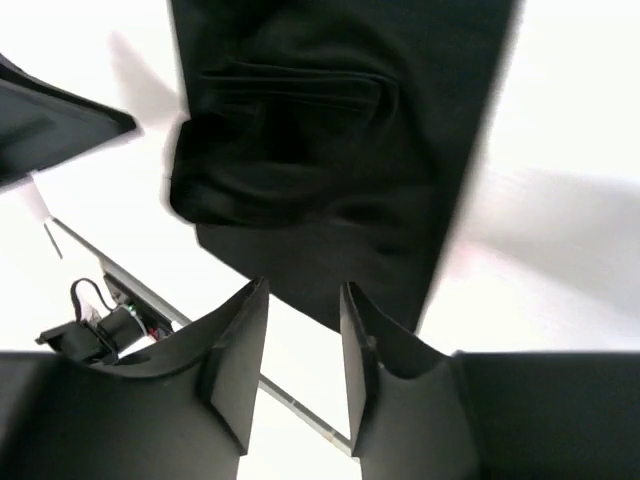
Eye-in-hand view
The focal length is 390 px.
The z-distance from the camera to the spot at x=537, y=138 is 15.9 centimeters.
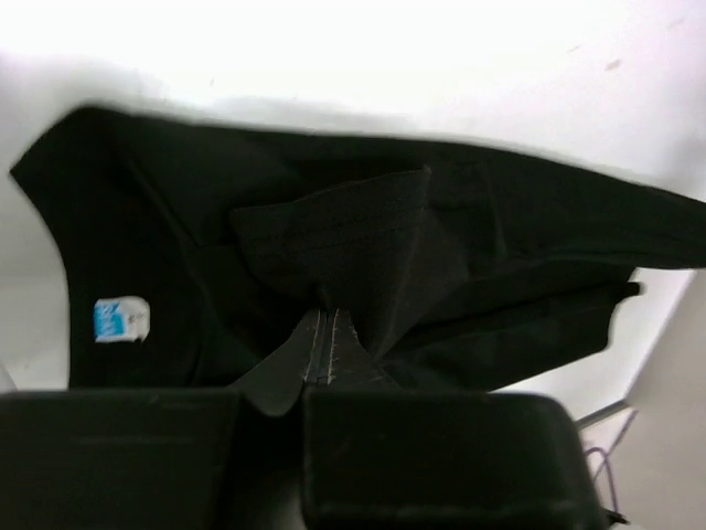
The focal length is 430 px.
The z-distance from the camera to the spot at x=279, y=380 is 8.5 centimeters.
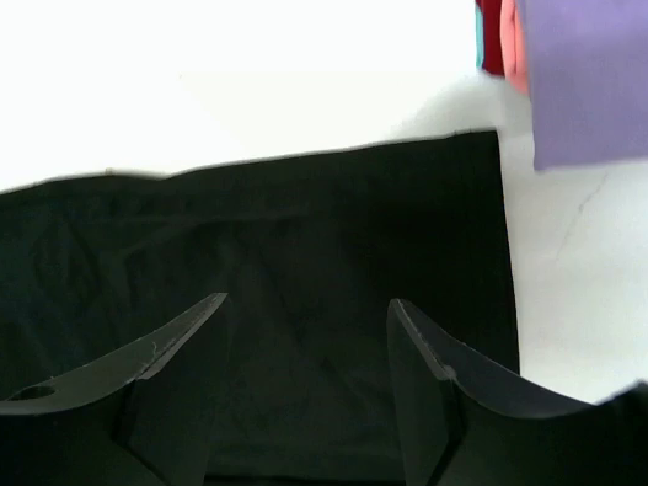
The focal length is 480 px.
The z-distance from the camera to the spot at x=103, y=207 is 29.2 centimeters.
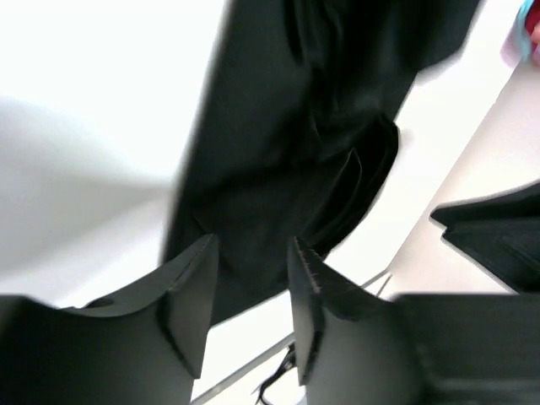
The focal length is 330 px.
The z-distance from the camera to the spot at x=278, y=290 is 35.8 centimeters.
